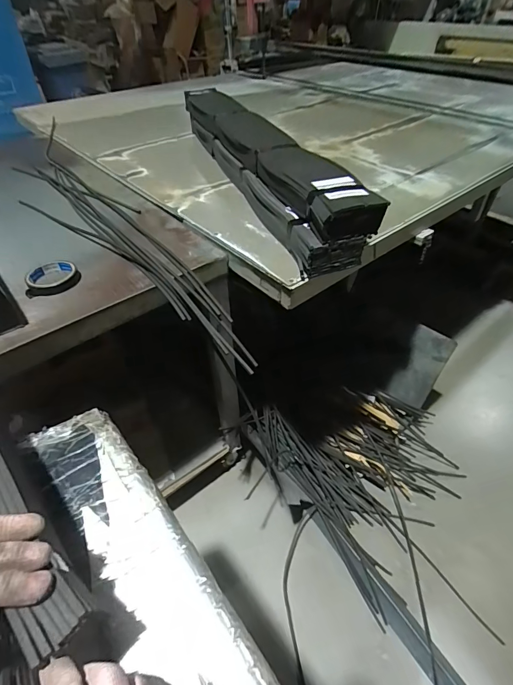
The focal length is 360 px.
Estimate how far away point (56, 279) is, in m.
0.674
